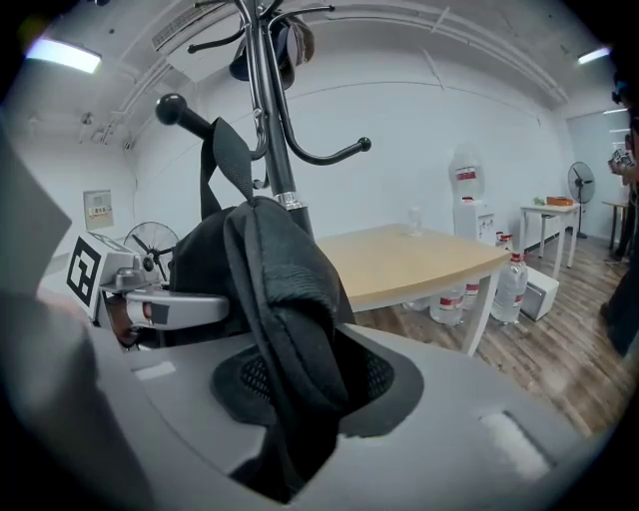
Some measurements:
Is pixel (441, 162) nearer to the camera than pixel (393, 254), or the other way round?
pixel (393, 254)
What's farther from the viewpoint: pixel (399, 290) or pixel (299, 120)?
pixel (299, 120)
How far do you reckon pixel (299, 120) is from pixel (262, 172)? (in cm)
57.2
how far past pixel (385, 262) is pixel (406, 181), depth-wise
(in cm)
61.3
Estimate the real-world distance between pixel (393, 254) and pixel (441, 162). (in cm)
124.1
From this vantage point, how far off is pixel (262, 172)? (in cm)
121.9
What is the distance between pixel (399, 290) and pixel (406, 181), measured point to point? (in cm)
117.2
